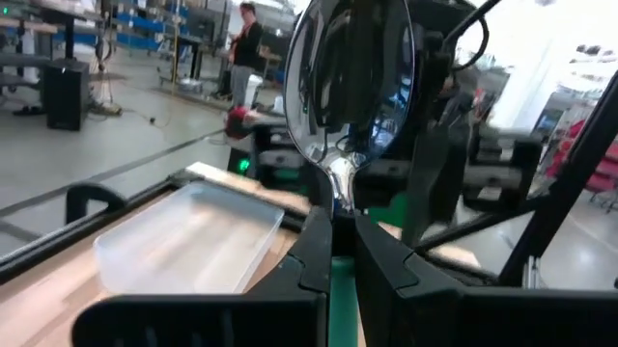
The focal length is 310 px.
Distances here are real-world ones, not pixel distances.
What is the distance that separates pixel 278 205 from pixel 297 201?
68 millimetres

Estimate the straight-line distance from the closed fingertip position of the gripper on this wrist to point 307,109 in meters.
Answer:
0.05

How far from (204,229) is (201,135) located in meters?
3.42

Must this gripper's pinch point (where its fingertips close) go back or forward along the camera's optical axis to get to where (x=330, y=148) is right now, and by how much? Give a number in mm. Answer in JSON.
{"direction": "forward", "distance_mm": 18}

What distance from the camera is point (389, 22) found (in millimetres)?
118

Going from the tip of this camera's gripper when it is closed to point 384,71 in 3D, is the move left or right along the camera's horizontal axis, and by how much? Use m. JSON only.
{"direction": "right", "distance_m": 0.019}

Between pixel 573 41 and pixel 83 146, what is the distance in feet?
18.89

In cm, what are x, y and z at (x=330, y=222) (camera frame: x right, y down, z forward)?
(0.6, 1.4, 9.8)

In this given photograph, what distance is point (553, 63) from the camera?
4149mm

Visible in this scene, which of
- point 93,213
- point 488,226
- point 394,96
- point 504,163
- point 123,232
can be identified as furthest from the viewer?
point 488,226

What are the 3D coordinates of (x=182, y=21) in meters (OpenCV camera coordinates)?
(-2.039, -2.445, 4.906)

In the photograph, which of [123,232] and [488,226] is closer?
[123,232]

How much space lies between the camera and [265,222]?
631 mm

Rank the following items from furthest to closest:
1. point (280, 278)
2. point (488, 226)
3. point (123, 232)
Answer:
point (488, 226) → point (123, 232) → point (280, 278)

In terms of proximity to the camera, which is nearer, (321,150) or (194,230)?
(321,150)

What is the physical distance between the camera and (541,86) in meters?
4.26

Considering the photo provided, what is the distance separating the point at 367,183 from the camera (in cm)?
22.5

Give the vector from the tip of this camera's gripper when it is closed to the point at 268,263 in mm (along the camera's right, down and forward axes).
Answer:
(-83, 132, 430)

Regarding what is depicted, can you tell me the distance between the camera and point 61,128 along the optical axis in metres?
2.90

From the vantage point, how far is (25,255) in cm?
40.0

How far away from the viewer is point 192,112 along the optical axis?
15.112 feet

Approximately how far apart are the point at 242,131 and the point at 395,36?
3.54 metres

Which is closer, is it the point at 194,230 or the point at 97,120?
the point at 194,230

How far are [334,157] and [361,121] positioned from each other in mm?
18

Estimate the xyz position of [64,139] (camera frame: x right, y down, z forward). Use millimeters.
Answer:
(-2178, -325, 2729)

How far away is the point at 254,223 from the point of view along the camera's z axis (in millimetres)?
633

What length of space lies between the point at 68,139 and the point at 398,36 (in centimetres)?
343.9
